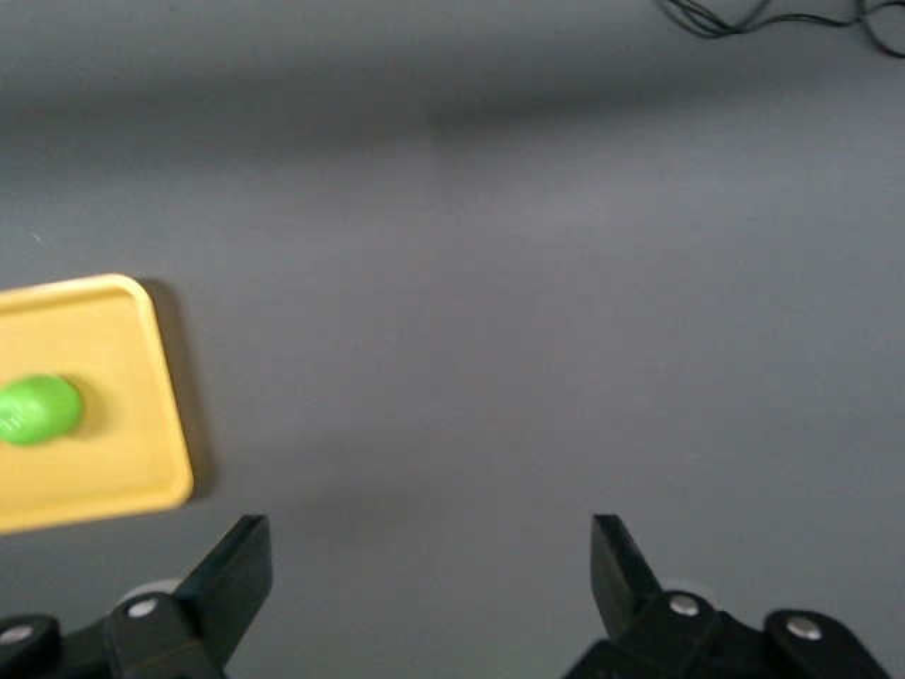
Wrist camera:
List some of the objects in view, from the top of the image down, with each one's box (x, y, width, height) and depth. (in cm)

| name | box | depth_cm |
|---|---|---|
| yellow tray | [0, 274, 192, 258] | 64.0 |
| green plastic fruit | [0, 375, 82, 71] | 56.9 |

